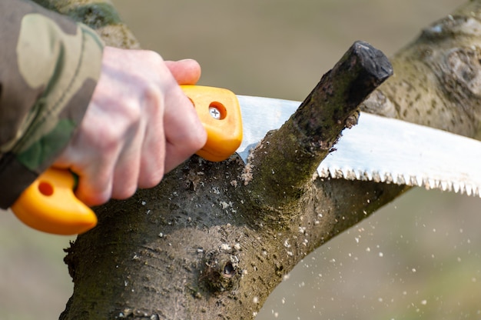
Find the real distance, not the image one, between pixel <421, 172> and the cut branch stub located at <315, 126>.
18.4 cm
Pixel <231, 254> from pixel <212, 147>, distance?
8.3 cm
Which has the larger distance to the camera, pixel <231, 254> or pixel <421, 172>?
pixel <421, 172>
